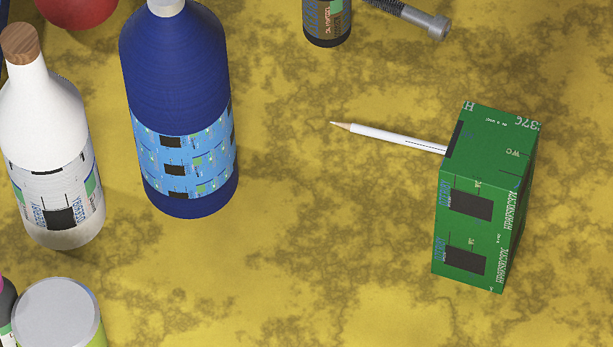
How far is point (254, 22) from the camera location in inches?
79.18

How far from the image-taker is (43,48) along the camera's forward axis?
6.567ft

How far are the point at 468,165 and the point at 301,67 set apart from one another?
319 mm

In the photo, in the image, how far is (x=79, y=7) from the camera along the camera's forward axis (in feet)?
6.41

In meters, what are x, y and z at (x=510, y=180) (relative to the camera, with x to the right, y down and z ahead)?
(0.165, 0.006, 1.707)

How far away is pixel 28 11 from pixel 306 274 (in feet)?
1.26

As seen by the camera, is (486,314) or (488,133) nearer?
(488,133)

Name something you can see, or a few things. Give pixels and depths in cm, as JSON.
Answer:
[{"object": "bottle", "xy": [48, 147], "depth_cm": 173.6}, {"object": "pen", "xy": [393, 137], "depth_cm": 194.1}]

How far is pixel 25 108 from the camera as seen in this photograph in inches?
67.32

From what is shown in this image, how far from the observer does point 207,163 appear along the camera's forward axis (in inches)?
72.12

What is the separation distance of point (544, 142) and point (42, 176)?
47.2 centimetres

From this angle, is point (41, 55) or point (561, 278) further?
point (561, 278)

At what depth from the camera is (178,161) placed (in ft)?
5.96

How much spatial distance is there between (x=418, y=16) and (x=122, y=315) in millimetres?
400

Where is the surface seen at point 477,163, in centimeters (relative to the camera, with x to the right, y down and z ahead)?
(13.8, -0.8, 171.5)

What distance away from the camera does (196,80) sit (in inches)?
67.30

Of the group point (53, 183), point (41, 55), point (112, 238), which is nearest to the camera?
point (41, 55)

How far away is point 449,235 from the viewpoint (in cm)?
180.7
